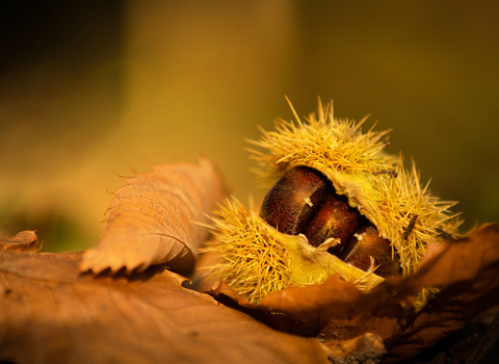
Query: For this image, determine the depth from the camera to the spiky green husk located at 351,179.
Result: 129 millimeters
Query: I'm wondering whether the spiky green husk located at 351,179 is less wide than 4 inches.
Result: yes
